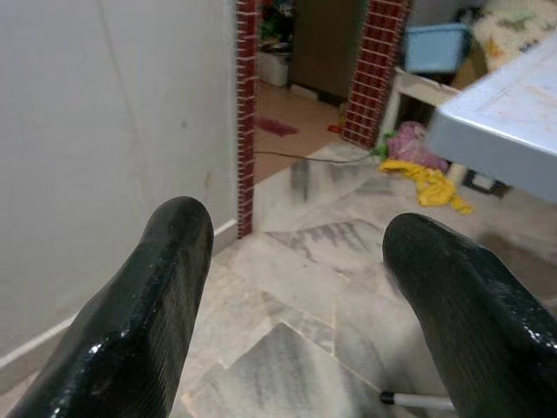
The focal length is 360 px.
Operator: From the viewpoint of this shot, is the point at <243, 71> under 67in away?
Robot: Yes.
Operator: Please tell me the depth of the point at <171, 248> as seen from the camera. In inches, please. Just the number.
Robot: 2.9
Operator: I need to know which of the point at <255, 220> and the point at <369, 282> is farther from the camera.
Robot: point at <255, 220>
